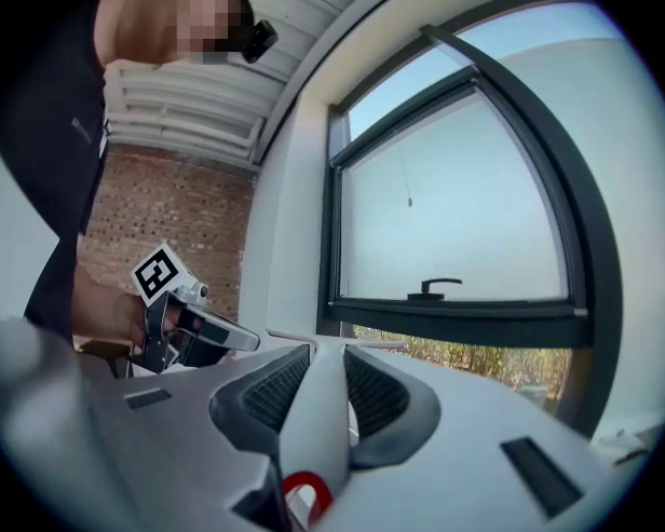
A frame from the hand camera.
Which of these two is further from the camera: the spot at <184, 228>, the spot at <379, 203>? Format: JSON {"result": "spot at <184, 228>"}
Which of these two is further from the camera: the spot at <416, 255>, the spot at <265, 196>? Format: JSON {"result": "spot at <265, 196>"}
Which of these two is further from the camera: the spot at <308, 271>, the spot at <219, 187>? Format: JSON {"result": "spot at <219, 187>"}
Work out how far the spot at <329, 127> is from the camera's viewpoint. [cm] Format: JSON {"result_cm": 93.5}
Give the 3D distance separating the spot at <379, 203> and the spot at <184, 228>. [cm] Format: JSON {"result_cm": 174.1}
